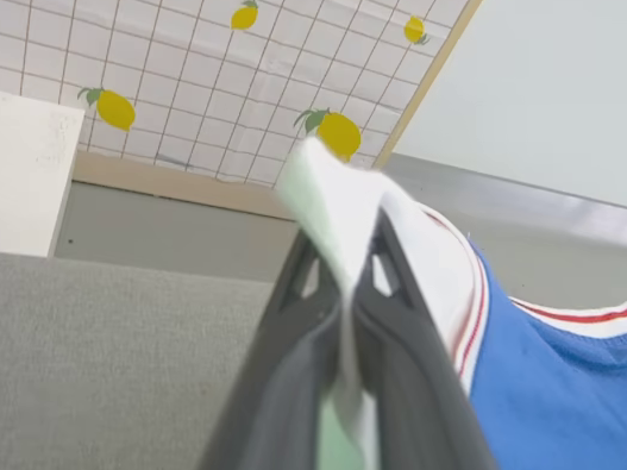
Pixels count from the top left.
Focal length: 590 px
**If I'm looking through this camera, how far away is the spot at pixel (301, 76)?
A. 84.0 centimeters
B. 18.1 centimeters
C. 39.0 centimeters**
A. 84.0 centimeters

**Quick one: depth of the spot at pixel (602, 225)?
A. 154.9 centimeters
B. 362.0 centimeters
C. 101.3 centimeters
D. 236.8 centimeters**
A. 154.9 centimeters

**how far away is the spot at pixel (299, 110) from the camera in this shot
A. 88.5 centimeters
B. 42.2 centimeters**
A. 88.5 centimeters

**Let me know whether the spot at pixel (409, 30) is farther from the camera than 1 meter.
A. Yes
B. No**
B. No

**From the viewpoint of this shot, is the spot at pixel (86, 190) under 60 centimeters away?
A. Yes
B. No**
B. No

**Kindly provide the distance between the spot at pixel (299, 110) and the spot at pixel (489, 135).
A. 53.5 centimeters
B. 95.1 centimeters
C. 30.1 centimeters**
A. 53.5 centimeters

